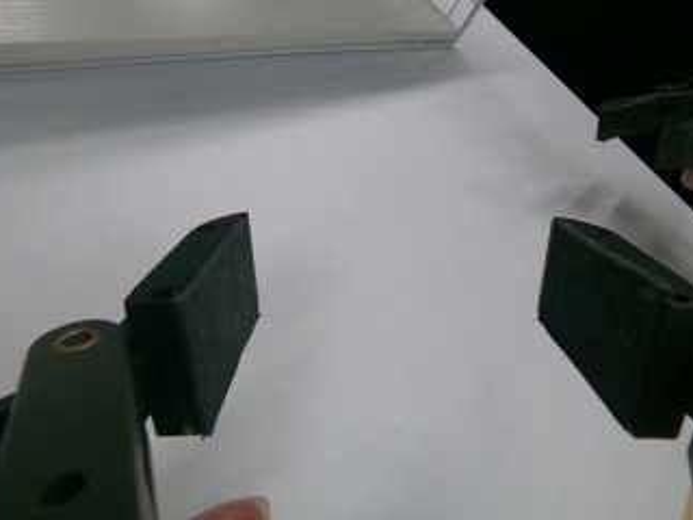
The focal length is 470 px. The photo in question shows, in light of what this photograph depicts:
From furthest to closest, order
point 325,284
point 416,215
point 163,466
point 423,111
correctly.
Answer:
point 423,111
point 416,215
point 325,284
point 163,466

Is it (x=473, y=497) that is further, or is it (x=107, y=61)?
(x=107, y=61)

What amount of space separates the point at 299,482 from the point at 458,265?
137 millimetres

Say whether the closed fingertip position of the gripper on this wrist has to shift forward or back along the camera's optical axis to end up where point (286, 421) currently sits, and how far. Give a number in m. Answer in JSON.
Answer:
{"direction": "forward", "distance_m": 0.051}

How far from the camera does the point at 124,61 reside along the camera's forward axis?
21.6 centimetres

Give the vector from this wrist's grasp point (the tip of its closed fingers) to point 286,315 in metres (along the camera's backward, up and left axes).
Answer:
(-0.075, -0.026, 0.032)

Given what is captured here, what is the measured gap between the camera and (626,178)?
16.47 inches

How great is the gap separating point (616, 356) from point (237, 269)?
74 mm

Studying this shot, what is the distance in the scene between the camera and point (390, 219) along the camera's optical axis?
24.1cm

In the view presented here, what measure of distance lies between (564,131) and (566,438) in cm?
30.2

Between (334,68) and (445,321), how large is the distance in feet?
0.588

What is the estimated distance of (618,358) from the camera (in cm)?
8.2

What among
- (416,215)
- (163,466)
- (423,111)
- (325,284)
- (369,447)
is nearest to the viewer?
(163,466)

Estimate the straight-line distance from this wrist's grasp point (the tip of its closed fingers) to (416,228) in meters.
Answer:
0.142

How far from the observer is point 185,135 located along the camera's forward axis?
0.213m

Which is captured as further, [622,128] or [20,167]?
[622,128]

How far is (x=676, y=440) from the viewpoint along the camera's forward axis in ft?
0.799

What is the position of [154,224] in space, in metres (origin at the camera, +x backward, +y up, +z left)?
(-0.180, 0.013, 0.072)

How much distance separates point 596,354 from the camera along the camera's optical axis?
0.289 feet

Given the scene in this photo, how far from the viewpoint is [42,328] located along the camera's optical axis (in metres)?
0.143

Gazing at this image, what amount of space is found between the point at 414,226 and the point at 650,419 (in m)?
0.174

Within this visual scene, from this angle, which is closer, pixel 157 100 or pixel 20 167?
pixel 20 167

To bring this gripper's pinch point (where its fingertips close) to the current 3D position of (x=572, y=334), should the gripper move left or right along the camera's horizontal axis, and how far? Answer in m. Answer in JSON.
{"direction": "right", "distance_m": 0.038}

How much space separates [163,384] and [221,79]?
206 millimetres

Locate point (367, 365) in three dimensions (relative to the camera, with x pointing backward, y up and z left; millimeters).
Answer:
(-185, -41, -8)

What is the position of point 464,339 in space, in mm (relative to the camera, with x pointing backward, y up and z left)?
(-216, -37, -55)

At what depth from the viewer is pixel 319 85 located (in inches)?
11.06
